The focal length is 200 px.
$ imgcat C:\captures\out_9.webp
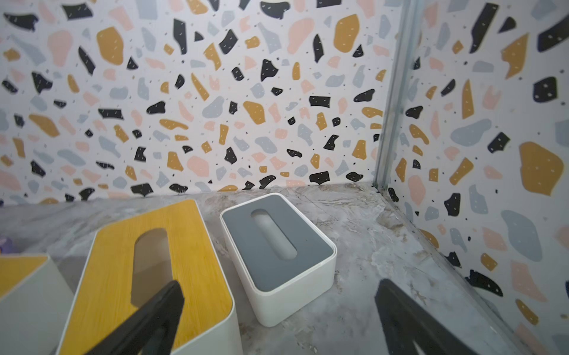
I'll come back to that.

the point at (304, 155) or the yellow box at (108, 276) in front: The yellow box at (108, 276)
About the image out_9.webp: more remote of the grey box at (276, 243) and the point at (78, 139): The point at (78, 139)
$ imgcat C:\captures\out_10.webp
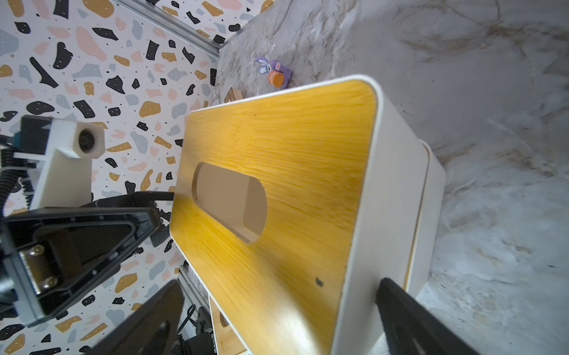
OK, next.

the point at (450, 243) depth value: 193 millimetres
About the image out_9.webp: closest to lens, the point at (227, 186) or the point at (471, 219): The point at (471, 219)
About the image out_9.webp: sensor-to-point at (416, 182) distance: 443 millimetres
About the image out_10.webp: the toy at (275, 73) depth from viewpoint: 367 millimetres
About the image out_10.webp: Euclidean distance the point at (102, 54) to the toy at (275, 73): 505 millimetres
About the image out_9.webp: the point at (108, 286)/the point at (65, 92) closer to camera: The point at (108, 286)
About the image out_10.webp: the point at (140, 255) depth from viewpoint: 629 millimetres
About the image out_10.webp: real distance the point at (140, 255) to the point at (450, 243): 768 millimetres
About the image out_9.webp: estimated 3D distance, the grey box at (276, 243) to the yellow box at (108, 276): 194 millimetres
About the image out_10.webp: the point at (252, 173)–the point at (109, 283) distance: 739 millimetres
